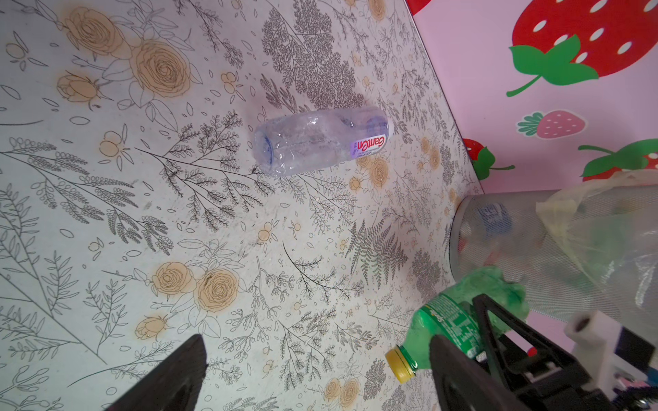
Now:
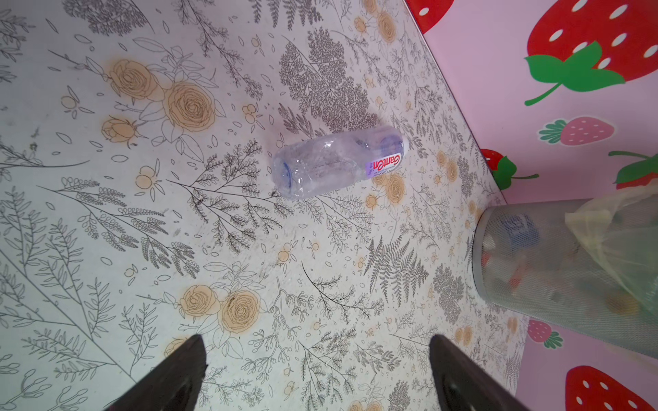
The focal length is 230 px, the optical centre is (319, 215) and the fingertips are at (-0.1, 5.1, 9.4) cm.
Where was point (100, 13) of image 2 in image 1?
out of view
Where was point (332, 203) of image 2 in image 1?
[315, 183]
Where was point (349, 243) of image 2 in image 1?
[331, 225]
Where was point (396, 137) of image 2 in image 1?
[382, 118]
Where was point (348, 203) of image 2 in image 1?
[331, 185]
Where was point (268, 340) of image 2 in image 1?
[247, 319]
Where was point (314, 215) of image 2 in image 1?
[296, 195]
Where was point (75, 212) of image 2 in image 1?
[27, 178]
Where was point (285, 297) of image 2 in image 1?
[265, 277]
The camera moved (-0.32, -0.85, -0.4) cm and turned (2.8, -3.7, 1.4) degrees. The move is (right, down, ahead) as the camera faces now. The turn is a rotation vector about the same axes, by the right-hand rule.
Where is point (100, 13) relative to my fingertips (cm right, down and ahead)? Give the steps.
Match in image 1: out of view, so can't triangulate
Depth by eye ≈ 17.0 cm
Right of the camera ≈ -16.1 cm
Down from the camera ≈ -14.0 cm
From the fingertips = (right, down, depth) - fingertips = (-16.1, -14.0, 17.0) - (-0.1, 5.1, 9.4) = (-16.0, -19.1, 7.6) cm
Between the fingers? no
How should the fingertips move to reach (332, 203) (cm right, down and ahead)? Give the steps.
Match in image 1: (315, 183)
Lens distortion: small
With the camera's turn undone = (315, 183) rotated by (-2.8, 3.7, -1.4) degrees = (329, 194)
Disparity in y = 194 - 203 = -9 px, too small to triangulate
Depth by eye ≈ 29.0 cm
Right of the camera = (x - centre x) * depth / focal length = (332 - 319) * 29.0 / 230 = 1.6 cm
Down from the camera = (y - centre y) * depth / focal length = (203 - 215) * 29.0 / 230 = -1.5 cm
From the fingertips = (right, down, depth) - fingertips = (1.6, -1.5, 29.0) - (-0.1, 5.1, 9.4) = (1.7, -6.6, 19.6) cm
Between the fingers? no
